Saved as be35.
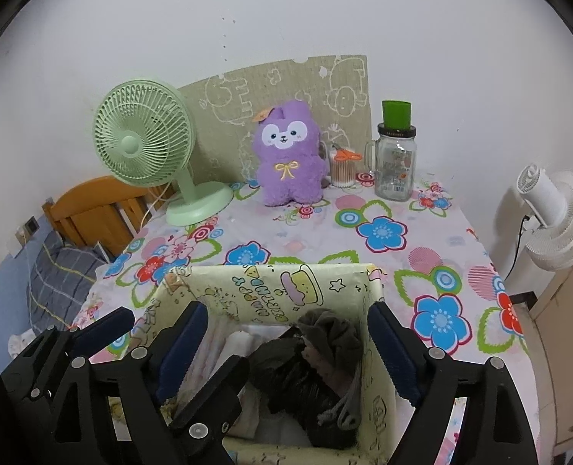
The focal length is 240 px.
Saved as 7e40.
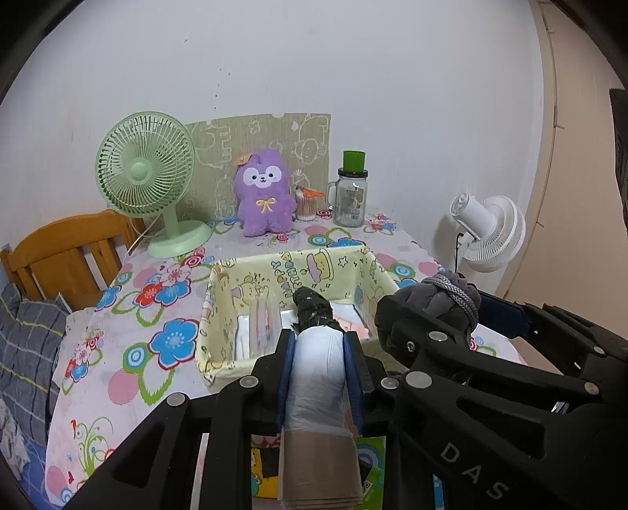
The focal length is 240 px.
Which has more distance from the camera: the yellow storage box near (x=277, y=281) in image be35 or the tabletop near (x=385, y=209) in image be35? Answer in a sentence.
That's the tabletop.
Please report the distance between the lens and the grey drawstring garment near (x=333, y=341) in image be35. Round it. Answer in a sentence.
I'd estimate 6 inches.
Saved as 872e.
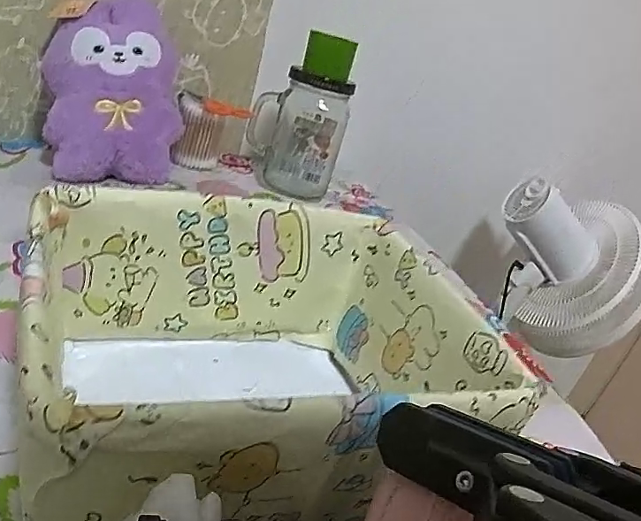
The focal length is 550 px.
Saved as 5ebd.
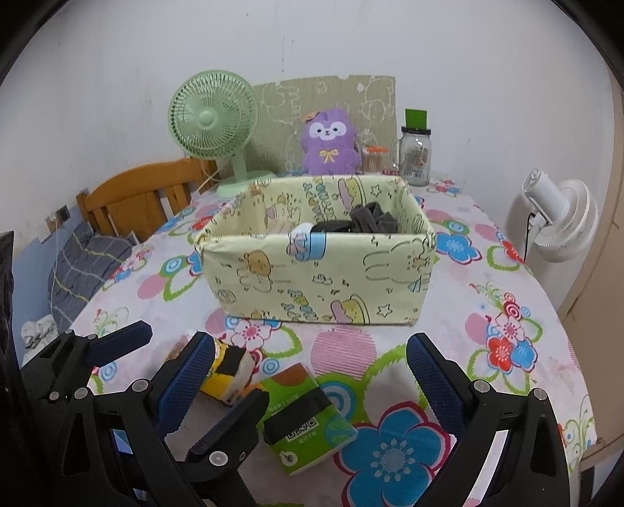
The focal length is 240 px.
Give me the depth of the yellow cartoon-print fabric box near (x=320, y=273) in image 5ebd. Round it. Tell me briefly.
7 inches from the camera.
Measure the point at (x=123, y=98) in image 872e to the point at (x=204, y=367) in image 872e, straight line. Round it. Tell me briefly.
Straight line: 13 inches.
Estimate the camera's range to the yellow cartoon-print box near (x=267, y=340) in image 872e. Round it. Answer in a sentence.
It's about 13 inches away.
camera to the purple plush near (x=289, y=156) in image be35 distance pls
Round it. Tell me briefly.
About 17 inches.
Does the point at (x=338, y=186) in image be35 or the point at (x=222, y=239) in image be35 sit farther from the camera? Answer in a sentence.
The point at (x=338, y=186) in image be35 is more distant.
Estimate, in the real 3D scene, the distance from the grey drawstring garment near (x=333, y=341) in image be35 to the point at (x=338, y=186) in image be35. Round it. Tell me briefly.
15 inches
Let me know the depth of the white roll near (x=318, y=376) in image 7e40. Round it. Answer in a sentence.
The camera is 4 inches from the white roll near (x=318, y=376) in image 7e40.
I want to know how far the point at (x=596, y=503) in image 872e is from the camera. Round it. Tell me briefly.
Roughly 3 inches.
